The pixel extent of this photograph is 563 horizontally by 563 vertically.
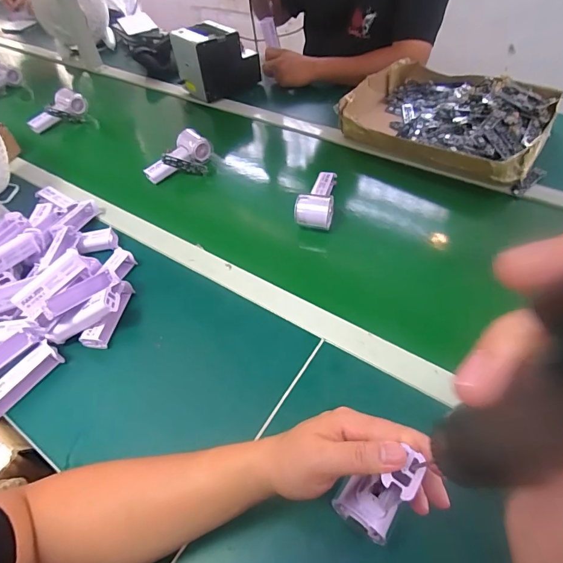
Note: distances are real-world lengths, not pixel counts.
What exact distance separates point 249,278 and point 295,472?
1.149 ft

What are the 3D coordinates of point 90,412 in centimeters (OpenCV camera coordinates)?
(-24.5, 16.7, 51.8)

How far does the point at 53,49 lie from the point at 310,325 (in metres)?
1.403

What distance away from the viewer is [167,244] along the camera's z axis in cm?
67.3

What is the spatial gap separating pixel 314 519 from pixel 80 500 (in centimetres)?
22.6

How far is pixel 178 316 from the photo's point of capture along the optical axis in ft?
1.865

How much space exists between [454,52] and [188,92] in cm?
136.9

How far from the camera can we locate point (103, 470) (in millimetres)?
379

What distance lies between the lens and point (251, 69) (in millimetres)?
994

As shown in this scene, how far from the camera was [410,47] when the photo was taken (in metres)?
0.907

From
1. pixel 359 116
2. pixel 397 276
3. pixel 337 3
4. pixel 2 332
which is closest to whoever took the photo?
pixel 2 332

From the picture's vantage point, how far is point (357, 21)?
101.6 cm

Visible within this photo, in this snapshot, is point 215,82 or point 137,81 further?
point 137,81

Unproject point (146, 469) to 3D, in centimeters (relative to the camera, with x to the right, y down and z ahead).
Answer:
(-12.4, 17.2, 37.3)

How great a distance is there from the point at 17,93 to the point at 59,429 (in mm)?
1179

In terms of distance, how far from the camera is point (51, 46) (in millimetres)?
1311

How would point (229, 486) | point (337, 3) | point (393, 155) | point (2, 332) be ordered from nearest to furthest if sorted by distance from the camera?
1. point (229, 486)
2. point (2, 332)
3. point (393, 155)
4. point (337, 3)

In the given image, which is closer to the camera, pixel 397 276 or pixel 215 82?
pixel 215 82

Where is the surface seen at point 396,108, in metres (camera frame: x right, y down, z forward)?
(0.277, -0.419, 0.899)

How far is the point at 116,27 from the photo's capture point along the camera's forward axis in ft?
4.342

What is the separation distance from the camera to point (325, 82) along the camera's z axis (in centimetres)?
98.1

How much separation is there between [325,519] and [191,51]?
982 mm

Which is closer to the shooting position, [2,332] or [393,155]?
[2,332]
